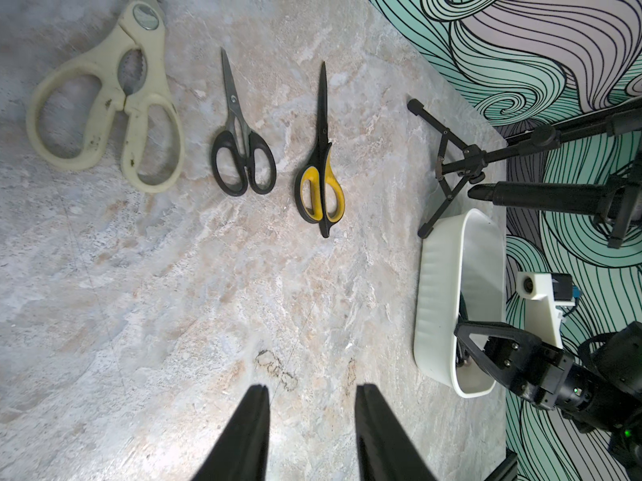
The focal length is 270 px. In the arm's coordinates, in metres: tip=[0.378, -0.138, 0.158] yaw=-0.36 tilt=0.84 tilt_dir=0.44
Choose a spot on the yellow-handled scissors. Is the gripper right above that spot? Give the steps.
Yellow-handled scissors: at (139, 31)
Where the gripper would land: (196, 329)
Error right in the image ≈ -0.049 m
Error up in the image ≈ 0.196 m
Image right, in the arm's axes = (cos(yaw), sin(yaw)) = (cos(-0.36), sin(-0.36)) = (0.936, -0.352)
Image up, in the arm's axes = (-sin(yaw), cos(yaw)) = (0.352, 0.936)
Move = error right · image right + error up · image up = -0.049 · (0.936, -0.352) + 0.196 · (0.352, 0.936) = (0.023, 0.201) m
Target = tip + move = (0.378, -0.138) + (0.023, 0.201) = (0.401, 0.063) m
Distance to move = √(0.023² + 0.201²) = 0.202 m
Lined up (within 0.02 m)? 0.202 ≥ 0.02, so no
